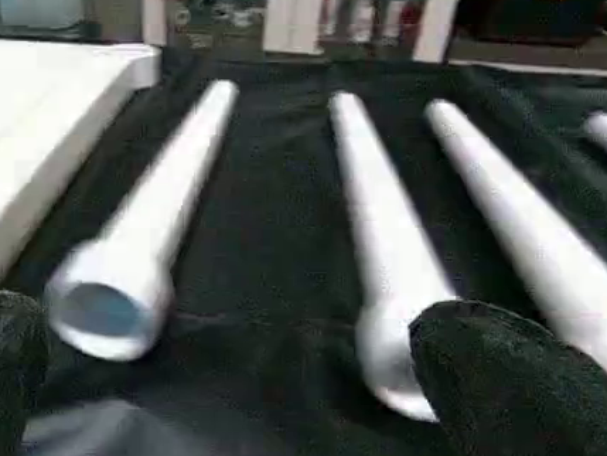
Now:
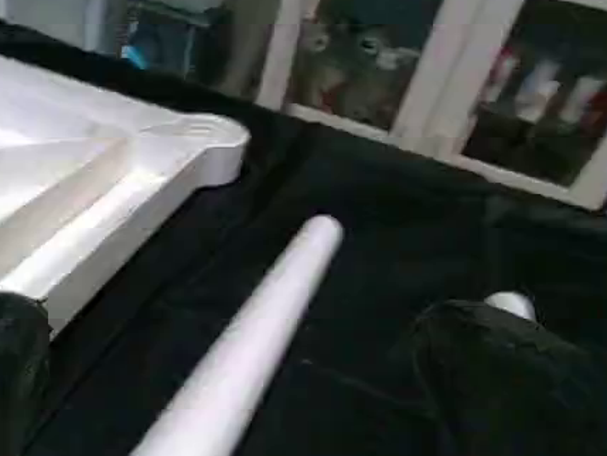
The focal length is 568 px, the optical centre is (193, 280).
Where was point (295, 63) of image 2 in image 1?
[166, 36]
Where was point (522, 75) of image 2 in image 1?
[347, 8]
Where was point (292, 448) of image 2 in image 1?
[240, 173]
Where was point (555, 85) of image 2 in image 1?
[373, 10]
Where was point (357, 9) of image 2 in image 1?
out of view
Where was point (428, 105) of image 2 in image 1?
[282, 49]
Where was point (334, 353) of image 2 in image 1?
[251, 140]
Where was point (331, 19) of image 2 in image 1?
out of view
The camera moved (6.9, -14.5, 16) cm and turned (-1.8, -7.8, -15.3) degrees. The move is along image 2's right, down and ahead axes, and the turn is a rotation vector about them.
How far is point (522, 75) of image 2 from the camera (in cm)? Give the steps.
Same point in image 1: (347, 8)
Lens distortion: small
With the camera's turn undone = (347, 8) rotated by (1.8, 7.8, 15.3) degrees = (511, 34)
Shift in y = 34 − 75 = -41 px
Pixels from centre = 34 − 280 = -246 px
Depth = (focal length × move down − pixels from centre × move ahead) / shift = (568 × (-14.5) − (-246) × 16) / (-41) = (-8236 − (-3936)) / (-41) = -4300 / (-41) = 104.9 cm
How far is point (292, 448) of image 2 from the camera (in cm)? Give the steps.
Same point in image 1: (240, 173)
Lens distortion: small
With the camera's turn undone = (240, 173) rotated by (1.8, 7.8, 15.3) degrees = (349, 179)
Shift in y = 179 − 448 = -269 px
Pixels from centre = 179 − 280 = -101 px
Depth = (focal length × move down − pixels from centre × move ahead) / shift = (568 × (-14.5) − (-101) × 16) / (-269) = (-8236 − (-1616)) / (-269) = -6620 / (-269) = 24.6 cm
